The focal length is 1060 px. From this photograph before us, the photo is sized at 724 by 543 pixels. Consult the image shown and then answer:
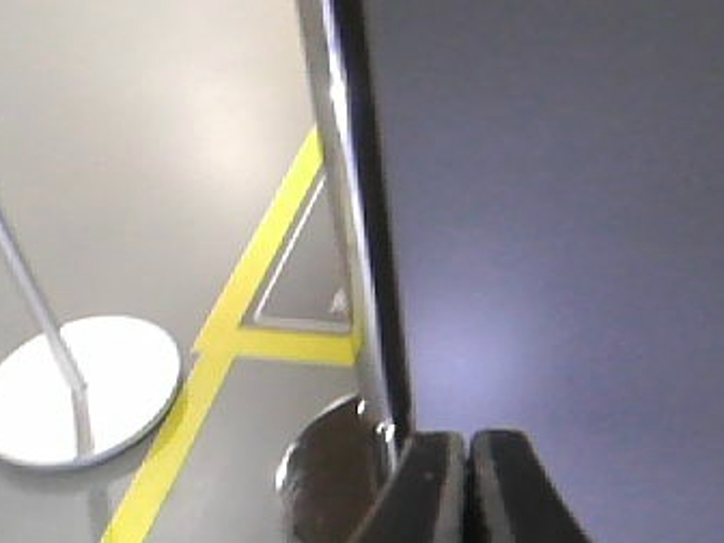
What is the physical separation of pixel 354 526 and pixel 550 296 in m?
0.787

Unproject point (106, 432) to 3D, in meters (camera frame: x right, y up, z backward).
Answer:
(-0.343, -0.217, -1.499)

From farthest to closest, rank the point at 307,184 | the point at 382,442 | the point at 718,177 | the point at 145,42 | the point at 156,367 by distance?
the point at 145,42 → the point at 307,184 → the point at 156,367 → the point at 382,442 → the point at 718,177

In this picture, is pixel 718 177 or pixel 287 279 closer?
pixel 718 177

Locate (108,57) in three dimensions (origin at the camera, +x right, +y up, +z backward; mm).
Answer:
(-563, 484, -2455)

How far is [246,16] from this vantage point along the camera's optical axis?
8.291ft

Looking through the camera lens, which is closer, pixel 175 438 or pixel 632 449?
pixel 632 449

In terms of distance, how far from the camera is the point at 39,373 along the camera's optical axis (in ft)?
5.244

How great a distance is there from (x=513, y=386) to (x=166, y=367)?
100.7cm

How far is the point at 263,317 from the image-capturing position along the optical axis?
5.546 feet

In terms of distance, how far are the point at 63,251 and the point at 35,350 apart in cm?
30.8

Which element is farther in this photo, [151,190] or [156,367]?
[151,190]

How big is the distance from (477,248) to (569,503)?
21.7cm

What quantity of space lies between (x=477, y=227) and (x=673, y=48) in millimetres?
148

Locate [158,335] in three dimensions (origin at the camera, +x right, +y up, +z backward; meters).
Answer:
(-0.300, -0.094, -1.630)

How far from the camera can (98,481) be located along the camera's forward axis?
4.869ft

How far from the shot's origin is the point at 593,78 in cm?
49.3

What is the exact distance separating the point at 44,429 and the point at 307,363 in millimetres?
367

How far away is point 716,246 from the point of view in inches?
21.22

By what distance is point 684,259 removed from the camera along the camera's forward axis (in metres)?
0.549

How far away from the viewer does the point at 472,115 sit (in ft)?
1.720

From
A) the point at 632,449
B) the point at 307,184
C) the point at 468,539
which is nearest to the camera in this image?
the point at 468,539

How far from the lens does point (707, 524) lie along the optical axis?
0.682 m
